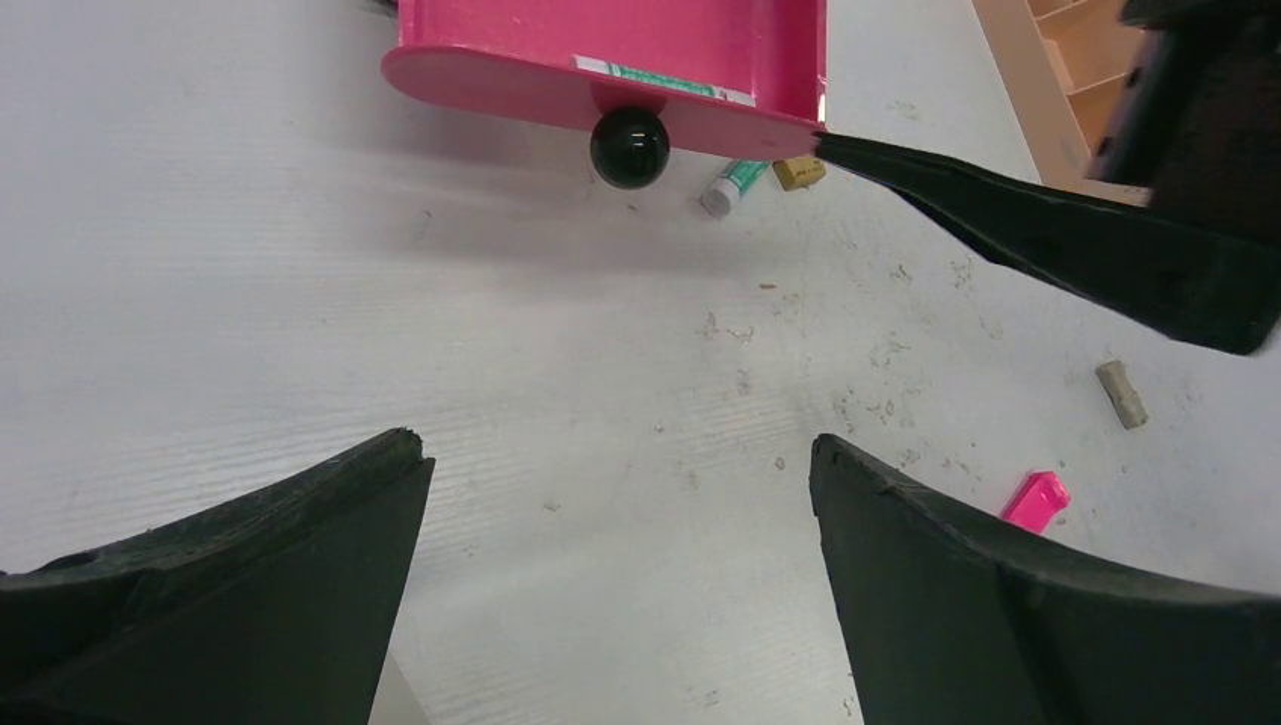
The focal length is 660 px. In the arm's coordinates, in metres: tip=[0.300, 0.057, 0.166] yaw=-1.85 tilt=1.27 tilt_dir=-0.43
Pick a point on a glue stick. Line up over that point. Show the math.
Glue stick: at (731, 192)
Going straight down, the gripper lands at: (467, 522)
Gap right in the picture ≈ 0.131 m
Gap up in the picture ≈ 0.199 m
Picture right, in the arm's axes = (cos(yaw), sin(yaw)) = (cos(-1.85), sin(-1.85)) = (-0.276, -0.961)
Picture up, in the arm's axes = (-sin(yaw), cos(yaw)) = (0.961, -0.276)
Move = gap right × picture right + gap up × picture up = 0.131 × (-0.276, -0.961) + 0.199 × (0.961, -0.276) = (0.155, -0.181) m
New position = tip + move = (0.300, 0.057) + (0.155, -0.181) = (0.455, -0.124) m
Length of the move = √(0.155² + (-0.181)²) = 0.238 m
Lined up before the move (within 0.02 m)? 0.238 ≥ 0.02, so no
